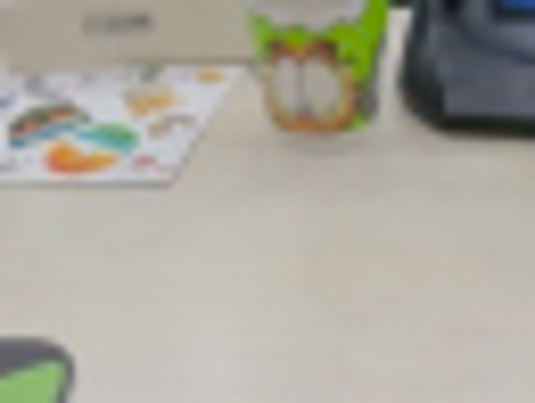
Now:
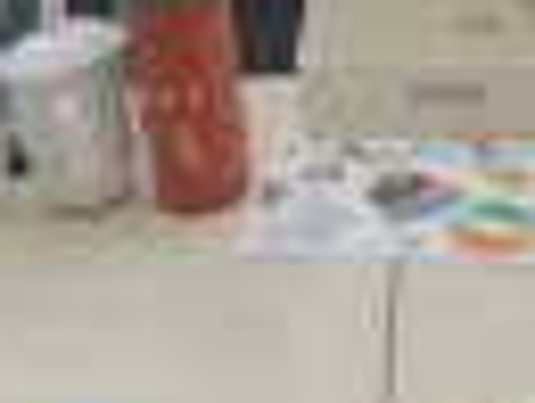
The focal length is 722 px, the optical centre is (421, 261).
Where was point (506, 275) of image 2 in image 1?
[67, 194]
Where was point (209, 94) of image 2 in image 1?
out of view
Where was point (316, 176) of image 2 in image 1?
out of view
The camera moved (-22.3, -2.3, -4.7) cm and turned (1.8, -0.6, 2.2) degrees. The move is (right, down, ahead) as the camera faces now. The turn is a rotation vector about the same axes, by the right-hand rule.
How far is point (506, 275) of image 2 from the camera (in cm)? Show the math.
In image 1: (67, 194)
Lens distortion: too large to triangulate
Estimated depth: about 38.4 cm
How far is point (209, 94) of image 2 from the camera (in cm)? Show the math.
In image 1: out of view, so can't triangulate
Estimated depth: about 39.7 cm
